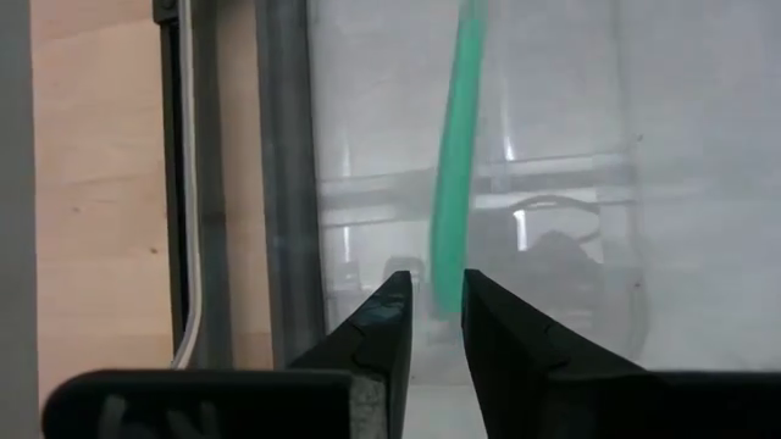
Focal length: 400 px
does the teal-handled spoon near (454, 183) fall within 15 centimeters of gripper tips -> Yep.
